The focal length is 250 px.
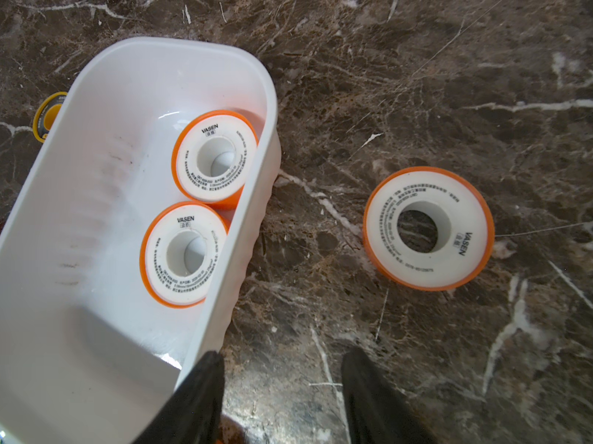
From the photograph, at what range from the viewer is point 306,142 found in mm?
207

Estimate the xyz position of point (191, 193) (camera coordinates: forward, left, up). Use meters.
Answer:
(0.186, 0.081, 0.020)

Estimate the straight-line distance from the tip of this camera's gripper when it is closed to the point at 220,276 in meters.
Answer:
0.06

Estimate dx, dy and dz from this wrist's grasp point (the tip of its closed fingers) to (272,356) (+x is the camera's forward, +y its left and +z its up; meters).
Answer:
(0.083, 0.013, -0.040)

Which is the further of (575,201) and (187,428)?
(575,201)

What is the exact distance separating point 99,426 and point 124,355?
0.05 m

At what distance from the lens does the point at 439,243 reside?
0.17 meters

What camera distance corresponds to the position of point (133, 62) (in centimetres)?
18.7

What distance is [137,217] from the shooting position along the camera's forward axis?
216 mm

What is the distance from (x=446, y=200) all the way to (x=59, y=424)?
269mm

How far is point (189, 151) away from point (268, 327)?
14.0cm

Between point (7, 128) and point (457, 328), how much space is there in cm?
48.5

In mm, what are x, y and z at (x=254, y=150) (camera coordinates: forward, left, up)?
(184, 32, 50)

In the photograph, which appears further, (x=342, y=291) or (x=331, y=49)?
(x=331, y=49)

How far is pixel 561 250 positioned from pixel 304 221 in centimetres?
16.2

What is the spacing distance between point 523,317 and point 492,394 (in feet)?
0.15

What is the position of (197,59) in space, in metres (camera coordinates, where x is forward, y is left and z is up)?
(0.166, 0.068, 0.104)

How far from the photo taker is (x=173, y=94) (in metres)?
0.21

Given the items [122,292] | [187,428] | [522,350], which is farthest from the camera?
[122,292]

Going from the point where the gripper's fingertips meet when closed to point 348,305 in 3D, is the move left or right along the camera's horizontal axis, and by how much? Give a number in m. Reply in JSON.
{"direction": "right", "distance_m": 0.041}

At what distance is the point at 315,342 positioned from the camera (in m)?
0.18

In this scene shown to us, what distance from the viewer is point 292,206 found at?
19.8 cm

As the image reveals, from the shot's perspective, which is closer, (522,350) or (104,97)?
(522,350)

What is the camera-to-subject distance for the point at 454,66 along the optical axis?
200 mm

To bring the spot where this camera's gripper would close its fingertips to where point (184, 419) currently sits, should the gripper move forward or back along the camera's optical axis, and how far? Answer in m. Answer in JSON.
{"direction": "back", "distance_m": 0.034}

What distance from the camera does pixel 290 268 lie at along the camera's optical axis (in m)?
0.19

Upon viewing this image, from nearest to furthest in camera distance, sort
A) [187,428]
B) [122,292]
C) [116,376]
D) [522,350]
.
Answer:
[187,428]
[522,350]
[116,376]
[122,292]
